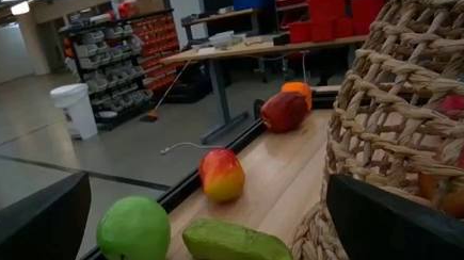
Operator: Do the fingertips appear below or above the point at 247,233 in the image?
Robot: Above
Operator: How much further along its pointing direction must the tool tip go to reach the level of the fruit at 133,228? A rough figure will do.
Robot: Around 0.21 m
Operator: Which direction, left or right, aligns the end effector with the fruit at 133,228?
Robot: Left
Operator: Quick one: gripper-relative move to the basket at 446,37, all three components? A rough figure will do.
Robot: Right 0.13 m, then up 0.04 m, then forward 0.10 m
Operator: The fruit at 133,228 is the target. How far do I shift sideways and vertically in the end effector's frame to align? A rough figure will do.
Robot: Left 0.07 m, then down 0.17 m
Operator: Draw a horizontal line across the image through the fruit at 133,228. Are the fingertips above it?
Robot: Yes
